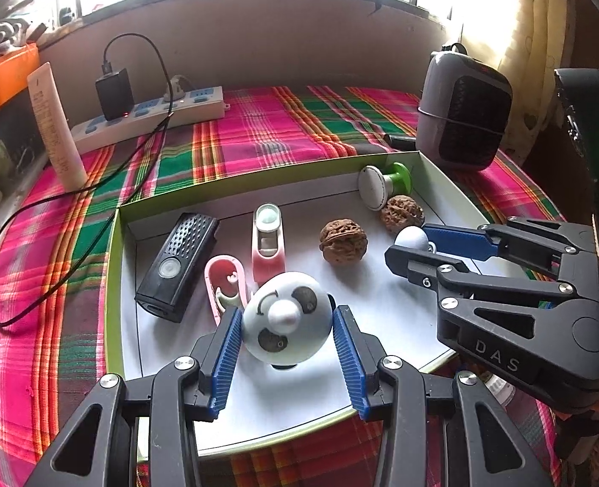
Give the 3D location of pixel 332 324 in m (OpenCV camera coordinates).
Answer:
(0.016, 0.037, 0.117)

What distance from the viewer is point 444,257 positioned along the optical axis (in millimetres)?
122

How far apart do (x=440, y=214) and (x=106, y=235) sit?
0.900 ft

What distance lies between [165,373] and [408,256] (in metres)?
0.131

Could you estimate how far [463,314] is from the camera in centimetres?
7.9

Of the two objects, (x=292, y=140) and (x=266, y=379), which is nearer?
(x=266, y=379)

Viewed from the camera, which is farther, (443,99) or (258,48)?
(258,48)

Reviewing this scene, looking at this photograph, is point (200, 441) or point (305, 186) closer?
point (200, 441)

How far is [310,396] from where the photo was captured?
4.44 inches

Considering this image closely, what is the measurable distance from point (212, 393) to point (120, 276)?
0.095m

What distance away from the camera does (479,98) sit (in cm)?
18.5

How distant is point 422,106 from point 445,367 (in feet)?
0.775

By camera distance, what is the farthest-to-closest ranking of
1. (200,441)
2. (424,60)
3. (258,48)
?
1. (424,60)
2. (258,48)
3. (200,441)

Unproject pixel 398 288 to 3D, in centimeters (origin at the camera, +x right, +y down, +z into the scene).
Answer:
(6.3, 2.8, 15.6)

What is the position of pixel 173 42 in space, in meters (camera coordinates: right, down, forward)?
(-0.211, -0.348, 0.312)

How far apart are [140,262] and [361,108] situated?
1.181 feet

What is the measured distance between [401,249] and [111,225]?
0.704ft

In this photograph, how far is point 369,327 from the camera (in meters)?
0.139

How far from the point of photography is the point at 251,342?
0.357 feet

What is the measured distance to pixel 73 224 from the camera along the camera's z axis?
0.171m

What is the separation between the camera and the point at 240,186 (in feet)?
0.545

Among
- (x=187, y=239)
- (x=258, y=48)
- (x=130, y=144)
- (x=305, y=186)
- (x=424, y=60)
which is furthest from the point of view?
(x=424, y=60)

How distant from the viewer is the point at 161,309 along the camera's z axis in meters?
0.115
